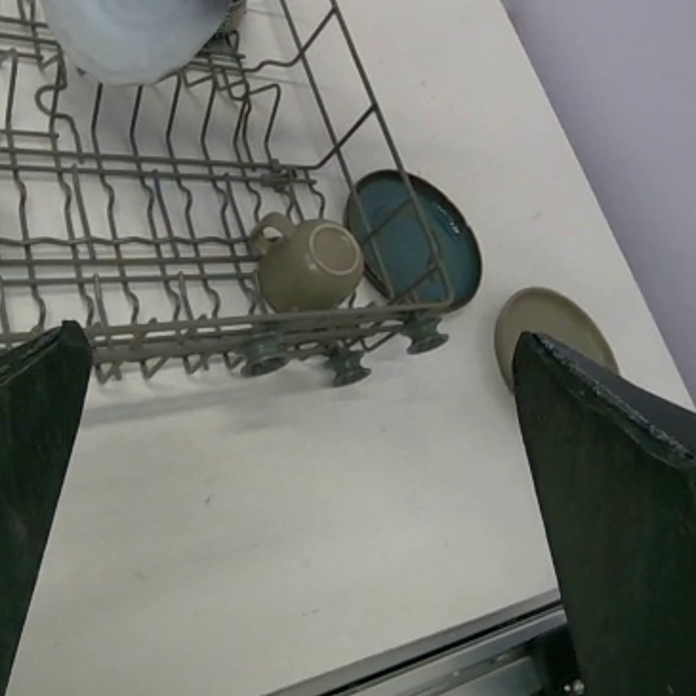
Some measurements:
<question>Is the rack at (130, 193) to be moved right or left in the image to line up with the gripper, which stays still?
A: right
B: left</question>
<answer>A</answer>
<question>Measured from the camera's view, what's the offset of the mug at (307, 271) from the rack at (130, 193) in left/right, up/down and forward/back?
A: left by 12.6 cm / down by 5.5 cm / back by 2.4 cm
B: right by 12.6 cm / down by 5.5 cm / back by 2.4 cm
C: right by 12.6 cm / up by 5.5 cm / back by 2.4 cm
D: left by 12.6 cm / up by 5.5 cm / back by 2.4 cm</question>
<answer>B</answer>
